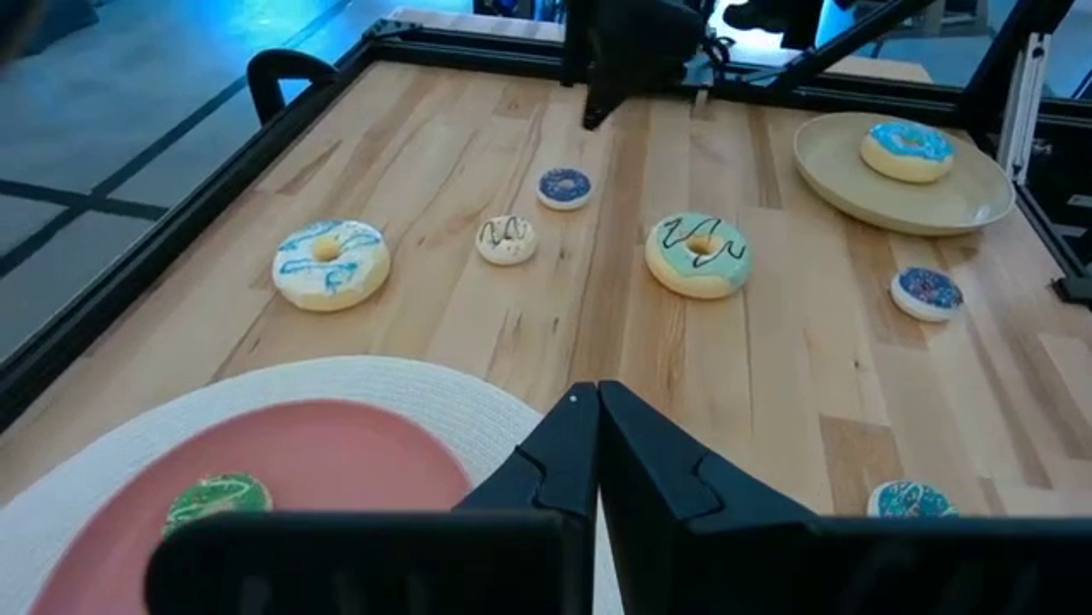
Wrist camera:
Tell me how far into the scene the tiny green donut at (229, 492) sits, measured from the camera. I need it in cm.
28.1 cm
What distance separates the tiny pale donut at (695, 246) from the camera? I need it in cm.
43.3 cm
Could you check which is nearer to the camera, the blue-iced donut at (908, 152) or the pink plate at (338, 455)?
the pink plate
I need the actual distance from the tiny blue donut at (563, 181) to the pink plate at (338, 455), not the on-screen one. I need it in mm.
320 mm
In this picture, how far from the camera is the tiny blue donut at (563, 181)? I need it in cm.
51.6 cm
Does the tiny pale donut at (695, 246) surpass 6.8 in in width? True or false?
false
